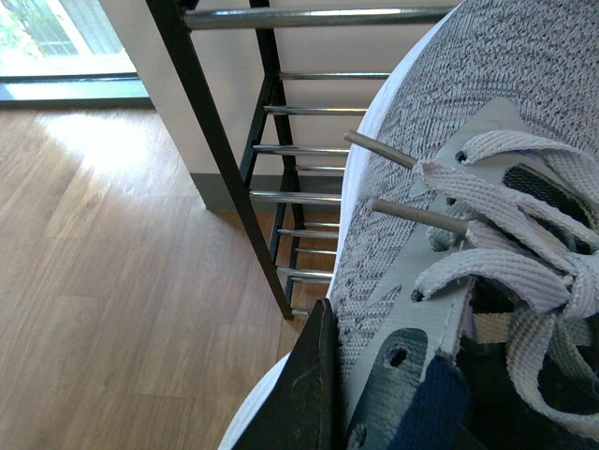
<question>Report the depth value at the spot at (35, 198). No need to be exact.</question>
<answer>92 cm</answer>
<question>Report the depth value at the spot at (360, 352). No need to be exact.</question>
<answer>7 cm</answer>
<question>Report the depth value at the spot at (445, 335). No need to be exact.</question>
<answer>6 cm</answer>
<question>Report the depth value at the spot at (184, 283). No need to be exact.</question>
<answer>75 cm</answer>
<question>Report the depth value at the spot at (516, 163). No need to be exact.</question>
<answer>8 cm</answer>
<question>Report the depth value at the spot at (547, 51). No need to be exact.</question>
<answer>10 cm</answer>
